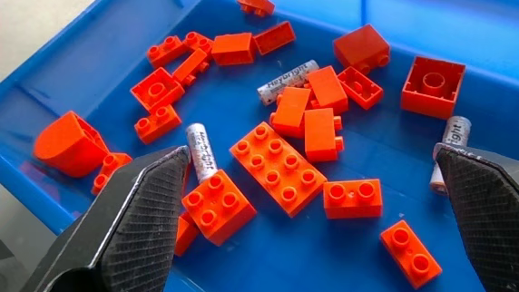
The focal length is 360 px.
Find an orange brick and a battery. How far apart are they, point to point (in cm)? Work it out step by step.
Orange brick: pixel (269, 158), depth ≈ 21.1 cm
Battery: pixel (295, 78), depth ≈ 24.2 cm
Gap across the image ≈ 5.4 cm
Depth gap = 24.2 − 21.1 = 3.1 cm
Distance = √(gap across the image² + depth gap²) = √(5.4² + 3.1²) = 6.2 cm
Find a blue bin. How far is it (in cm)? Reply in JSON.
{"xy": [305, 280], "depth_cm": 18.3}
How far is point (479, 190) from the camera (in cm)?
7.9
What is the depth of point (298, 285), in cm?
18.2
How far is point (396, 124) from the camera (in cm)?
21.7
